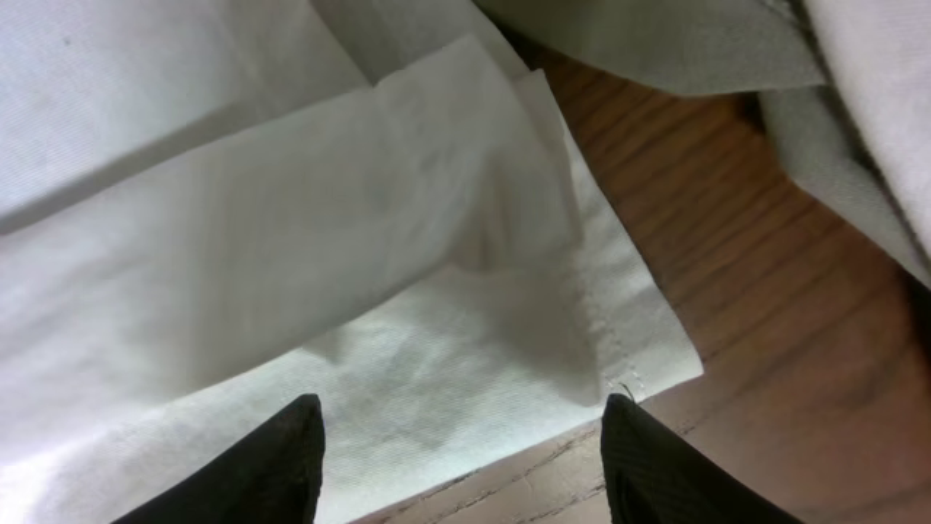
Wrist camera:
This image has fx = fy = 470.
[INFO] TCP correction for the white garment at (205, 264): 2.3 in left and 1.0 in up
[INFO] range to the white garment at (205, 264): 4.3 in
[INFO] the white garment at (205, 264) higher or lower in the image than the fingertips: higher
